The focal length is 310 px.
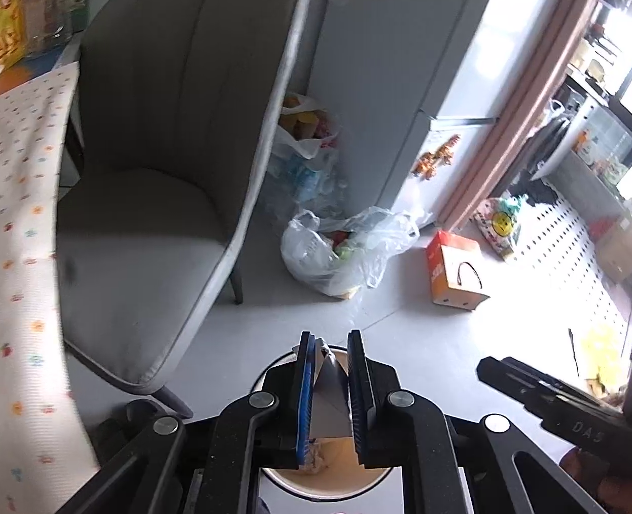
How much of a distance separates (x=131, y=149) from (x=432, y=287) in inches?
41.60

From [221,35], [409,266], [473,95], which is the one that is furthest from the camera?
[409,266]

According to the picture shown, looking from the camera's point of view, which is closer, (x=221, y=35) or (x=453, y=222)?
(x=221, y=35)

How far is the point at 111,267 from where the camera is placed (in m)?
0.45

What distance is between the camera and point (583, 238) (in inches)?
68.00

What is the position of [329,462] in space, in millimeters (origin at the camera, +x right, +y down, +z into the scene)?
(25, 428, 548)

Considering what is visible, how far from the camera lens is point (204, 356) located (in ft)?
2.66

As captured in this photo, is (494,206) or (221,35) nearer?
(221,35)

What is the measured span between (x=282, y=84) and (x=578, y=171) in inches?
104.97

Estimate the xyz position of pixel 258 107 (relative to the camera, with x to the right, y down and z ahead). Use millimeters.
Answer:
(-82, -209, 397)

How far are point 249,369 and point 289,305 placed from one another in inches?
9.59

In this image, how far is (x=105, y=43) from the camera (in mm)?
388

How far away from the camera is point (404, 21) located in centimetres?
60.9

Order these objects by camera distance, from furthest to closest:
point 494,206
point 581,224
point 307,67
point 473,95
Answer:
point 581,224 → point 494,206 → point 307,67 → point 473,95

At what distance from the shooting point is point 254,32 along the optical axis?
0.37 m

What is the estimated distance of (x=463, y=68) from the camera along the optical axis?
1.906ft

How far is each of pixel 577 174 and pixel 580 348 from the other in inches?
62.70

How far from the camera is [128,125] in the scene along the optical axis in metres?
0.52

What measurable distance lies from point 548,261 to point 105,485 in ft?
6.36

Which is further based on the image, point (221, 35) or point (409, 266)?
point (409, 266)

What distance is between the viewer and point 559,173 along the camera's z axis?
197.1cm

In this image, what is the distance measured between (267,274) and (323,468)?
0.64 metres

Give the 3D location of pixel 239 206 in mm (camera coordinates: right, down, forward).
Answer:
(-126, -82, 500)
